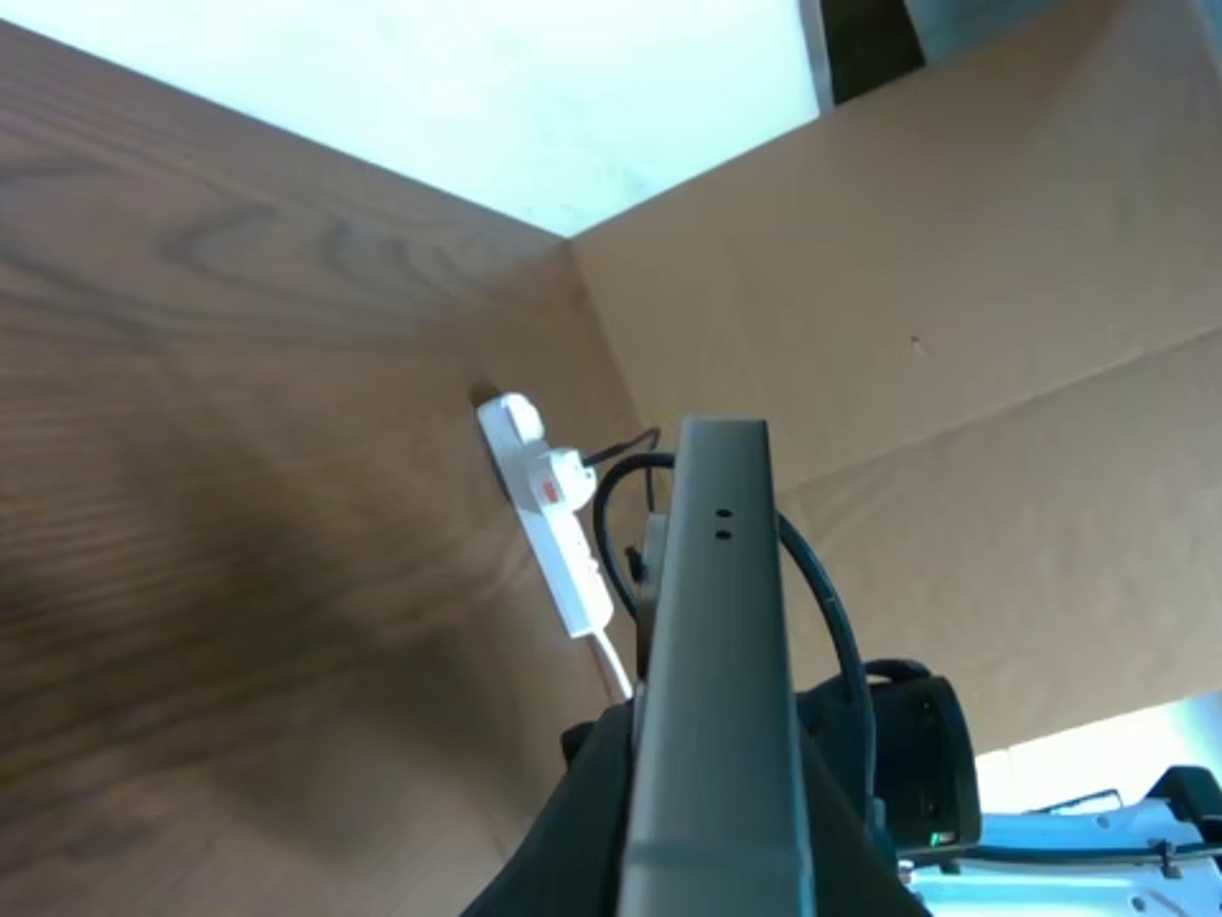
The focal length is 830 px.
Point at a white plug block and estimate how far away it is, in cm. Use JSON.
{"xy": [551, 482], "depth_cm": 65.2}
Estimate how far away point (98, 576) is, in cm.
32.0
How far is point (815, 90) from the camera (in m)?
0.92
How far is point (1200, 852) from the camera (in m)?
0.34
